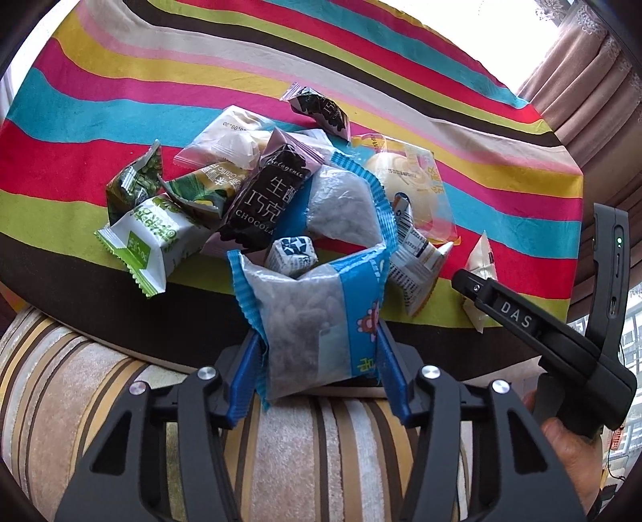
Question: Which of these two is further from the camera: point x=482, y=147, point x=427, y=392?
1) point x=427, y=392 2) point x=482, y=147
Answer: 2)

Question: What depth would a depth sensor at the camera report for point x=340, y=392?
1) 5.3 inches 2) 1.6 inches 3) 2.9 inches
Answer: 1)

Question: Can you measure point x=482, y=147 to point x=424, y=348?
1) 26.3 inches 2) 14.4 inches 3) 7.9 inches
Answer: 2)

Question: Checking: how far is point x=309, y=276 from my camera right now?
1) 7.4 inches 2) 4.1 inches
Answer: 2)

Question: I need to know if point x=371, y=184 is closer than 10 inches to the camera.
1) No 2) Yes
Answer: 2)

Question: how far apart point x=309, y=276 and point x=427, y=245
1) 7.9 inches 2) 3.4 inches 3) 5.2 inches
Answer: 2)

Question: How much distance lies between point x=371, y=184 and point x=340, y=392, point to point?
1) 5.1 inches 2) 1.4 inches 3) 9.8 inches 4) 2.7 inches
Answer: 1)

